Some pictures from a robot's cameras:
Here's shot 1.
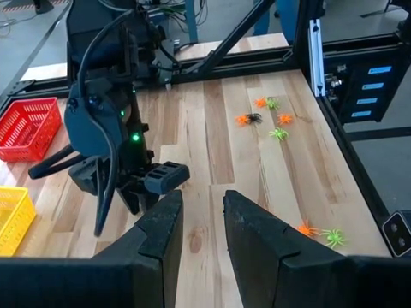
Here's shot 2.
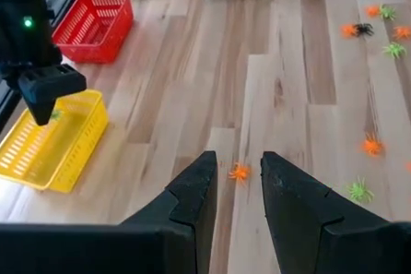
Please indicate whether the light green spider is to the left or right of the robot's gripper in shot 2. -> right
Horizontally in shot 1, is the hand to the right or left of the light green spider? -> left
